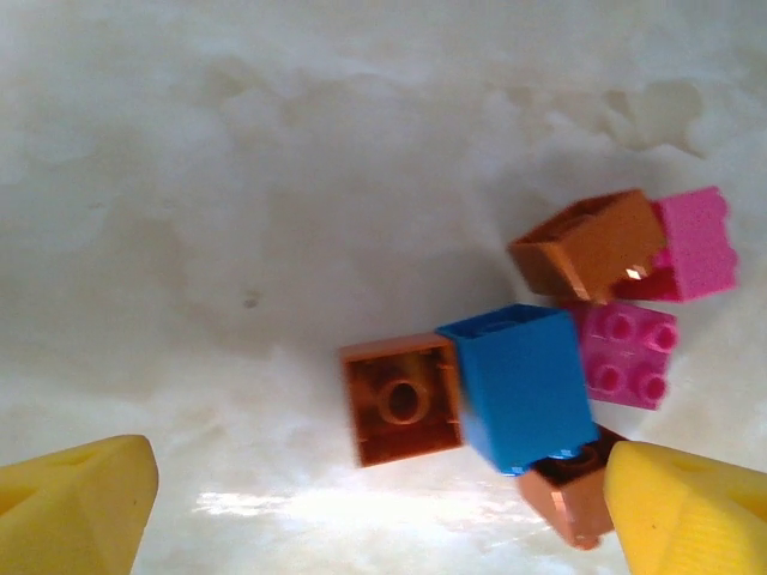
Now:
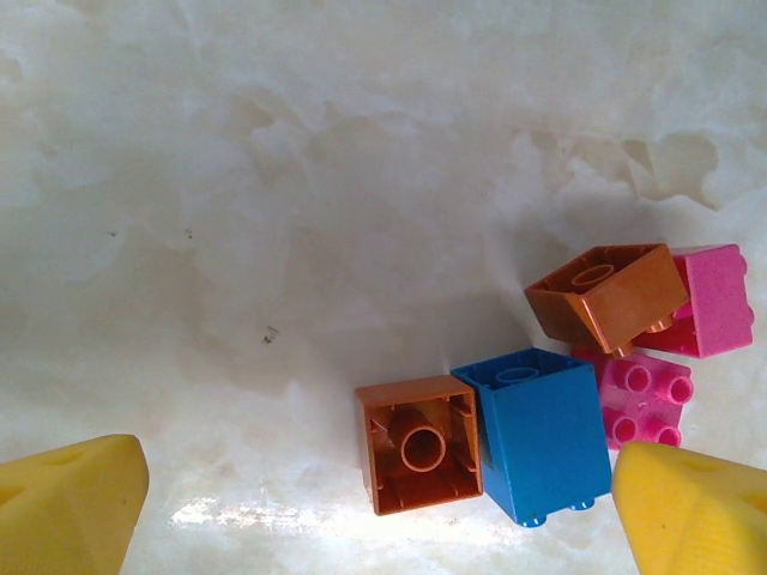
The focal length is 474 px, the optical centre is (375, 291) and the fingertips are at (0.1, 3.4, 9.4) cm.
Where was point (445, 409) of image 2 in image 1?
[424, 363]
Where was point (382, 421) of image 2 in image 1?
[363, 376]
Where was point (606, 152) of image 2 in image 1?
[585, 104]
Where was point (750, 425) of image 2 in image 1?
[749, 378]
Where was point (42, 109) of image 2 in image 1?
[21, 88]
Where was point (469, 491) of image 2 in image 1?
[450, 442]
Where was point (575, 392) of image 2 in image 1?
[553, 340]
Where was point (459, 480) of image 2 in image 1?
[441, 432]
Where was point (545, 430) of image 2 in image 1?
[523, 379]
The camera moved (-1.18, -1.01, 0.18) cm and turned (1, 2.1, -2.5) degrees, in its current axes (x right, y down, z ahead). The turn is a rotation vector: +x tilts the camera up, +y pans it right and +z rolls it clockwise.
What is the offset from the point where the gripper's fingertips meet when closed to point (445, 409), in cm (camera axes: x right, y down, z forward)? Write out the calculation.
Same point in image 1: (424, 363)
Lens distortion: small
With the camera's turn undone = (424, 363) rotated by (-1, -2.1, 2.5) degrees = (403, 373)
Parallax in x = 403 − 445 = -42 px
Pixels from centre = 403 − 375 = 28 px
Depth = (focal length × move right − pixels from centre × move ahead) ÷ parallax = (474 × (-1.18) − 28 × 0.18) ÷ (-42) = (-559.32 − 5.04) ÷ (-42) = -564.36 ÷ (-42) = 13.4 cm
Right of the camera = (x − centre x) × depth ÷ focal length = (445 − 375) × 13.4 ÷ 474 = 2.0 cm
Down from the camera = (y − centre y) × depth ÷ focal length = (409 − 291) × 13.4 ÷ 474 = 3.3 cm
Offset = (right, down, depth) − fingertips = (2.0, 3.3, 13.4) − (0.1, 3.4, 9.4) = (1.9, -0.1, 4.0) cm
Between the fingers? no
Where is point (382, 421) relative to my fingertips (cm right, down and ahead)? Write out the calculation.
Same point in image 1: (363, 376)
Lens distortion: small
With the camera's turn undone = (363, 376) rotated by (-1, -2.1, 2.5) degrees = (342, 384)
Parallax in x = 342 − 382 = -40 px
Pixels from centre = 342 − 375 = -33 px
Depth = (focal length × move right − pixels from centre × move ahead) ÷ parallax = (474 × (-1.18) − (-33) × 0.18) ÷ (-40) = (-559.32 − (-5.94)) ÷ (-40) = -553.38 ÷ (-40) = 13.8 cm
Right of the camera = (x − centre x) × depth ÷ focal length = (382 − 375) × 13.8 ÷ 474 = 0.2 cm
Down from the camera = (y − centre y) × depth ÷ focal length = (421 − 291) × 13.8 ÷ 474 = 3.8 cm
Offset = (right, down, depth) − fingertips = (0.2, 3.8, 13.8) − (0.1, 3.4, 9.4) = (0.1, 0.4, 4.4) cm
Between the fingers? no
